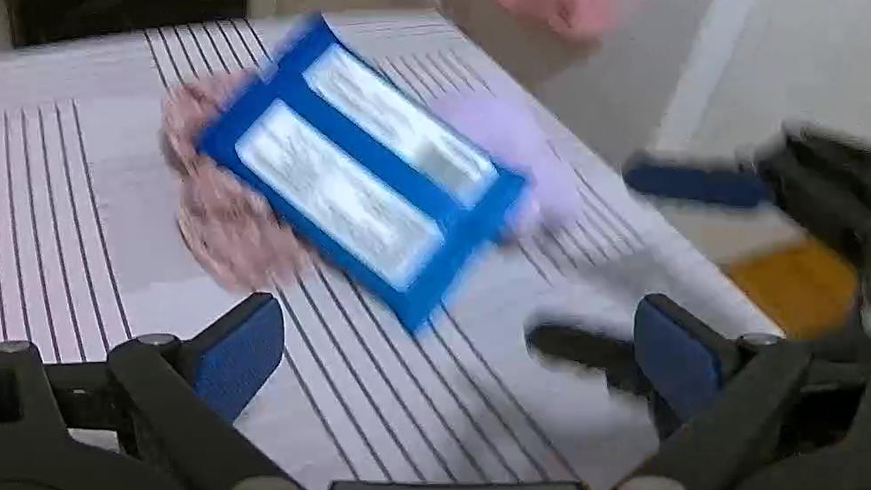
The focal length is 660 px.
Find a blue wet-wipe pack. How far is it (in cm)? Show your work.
Location: (370, 176)
Edges: (259, 75), (470, 257)
Size in pixels = √((470 - 259)² + (257 - 75)²) = 279 px
Actual size ≈ 12.3 cm
Depth = focal length × actual size / size in pixels = 660 × 12.3 / 279 = 29.1 cm
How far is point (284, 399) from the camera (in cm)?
22.2
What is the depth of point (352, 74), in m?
0.29
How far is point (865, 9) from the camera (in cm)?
97.4
